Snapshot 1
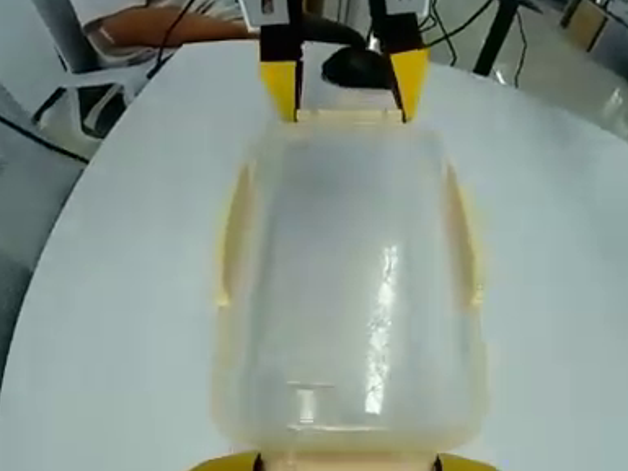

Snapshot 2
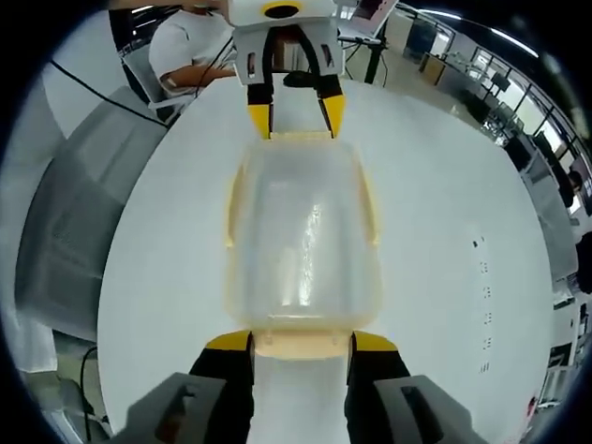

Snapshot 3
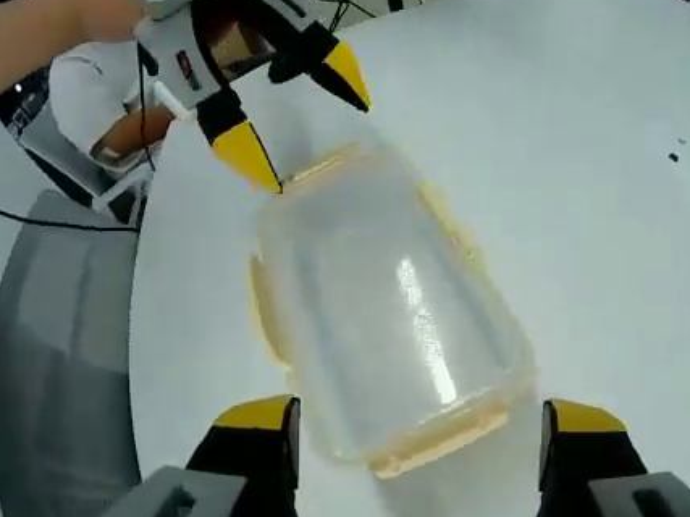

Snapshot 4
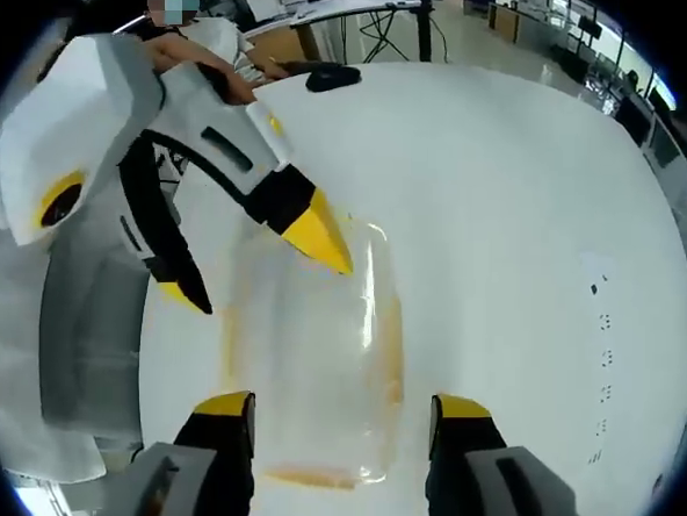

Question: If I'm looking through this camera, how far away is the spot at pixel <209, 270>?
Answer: About 26.2 cm

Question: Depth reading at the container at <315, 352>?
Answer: About 20.5 cm

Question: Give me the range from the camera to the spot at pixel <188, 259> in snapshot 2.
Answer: About 20.7 cm

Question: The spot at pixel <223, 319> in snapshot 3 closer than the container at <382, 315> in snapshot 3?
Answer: No

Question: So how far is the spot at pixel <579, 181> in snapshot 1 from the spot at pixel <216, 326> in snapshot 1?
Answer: About 42.9 cm

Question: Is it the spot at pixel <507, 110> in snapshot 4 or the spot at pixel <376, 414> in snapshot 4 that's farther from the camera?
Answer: The spot at pixel <507, 110> in snapshot 4

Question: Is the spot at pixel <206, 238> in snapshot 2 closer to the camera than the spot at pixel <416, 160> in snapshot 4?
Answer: Yes

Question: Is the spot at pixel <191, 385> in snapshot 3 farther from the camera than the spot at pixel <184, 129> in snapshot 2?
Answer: No

